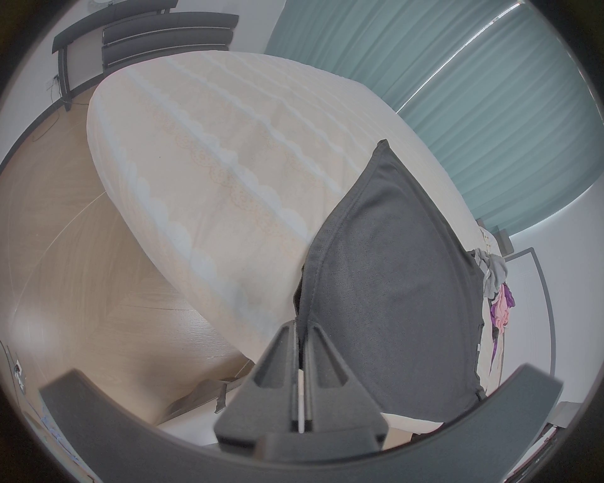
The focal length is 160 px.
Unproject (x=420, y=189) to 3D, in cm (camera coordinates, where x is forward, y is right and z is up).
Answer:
(30.2, 26.5, 11.8)

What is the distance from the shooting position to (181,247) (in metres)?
0.10

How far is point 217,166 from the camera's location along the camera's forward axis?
125mm

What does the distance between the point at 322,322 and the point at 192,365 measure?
0.52 meters

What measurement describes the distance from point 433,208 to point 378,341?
0.32 meters

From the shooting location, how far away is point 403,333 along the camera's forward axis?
0.472 feet

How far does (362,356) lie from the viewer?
0.12m

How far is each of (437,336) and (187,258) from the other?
30.8cm

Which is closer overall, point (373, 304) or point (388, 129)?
point (373, 304)

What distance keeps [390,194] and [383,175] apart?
40 mm

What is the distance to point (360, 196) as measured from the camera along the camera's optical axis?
0.635 feet

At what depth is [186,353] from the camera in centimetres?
36.4

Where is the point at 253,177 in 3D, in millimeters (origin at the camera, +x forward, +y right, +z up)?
(137, -42, 58)

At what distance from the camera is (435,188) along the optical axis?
43.3 centimetres

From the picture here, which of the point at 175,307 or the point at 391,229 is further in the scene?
the point at 175,307

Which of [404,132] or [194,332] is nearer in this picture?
[194,332]

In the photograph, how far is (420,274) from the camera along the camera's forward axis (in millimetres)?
192

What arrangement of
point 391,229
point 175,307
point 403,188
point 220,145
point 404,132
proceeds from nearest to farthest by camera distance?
point 220,145, point 391,229, point 403,188, point 175,307, point 404,132

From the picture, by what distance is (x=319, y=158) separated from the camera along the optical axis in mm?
190

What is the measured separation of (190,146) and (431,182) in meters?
0.62

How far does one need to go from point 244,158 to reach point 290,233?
8.5 cm

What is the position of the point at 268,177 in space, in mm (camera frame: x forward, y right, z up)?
(144, -31, 60)

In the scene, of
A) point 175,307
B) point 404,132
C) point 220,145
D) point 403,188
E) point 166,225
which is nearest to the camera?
point 166,225
